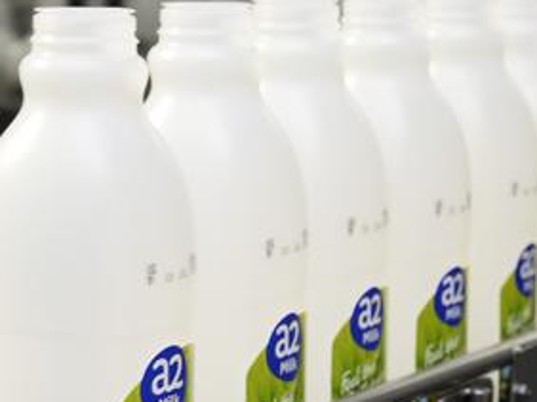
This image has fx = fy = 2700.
Determine whether the bottle neck at <84, 58> is narrower than 3 inches. Answer yes or no.
yes
How far away does the bottle neck at <84, 58> sit from the point where this was shot? (Unit: inches) No need to be exact.
37
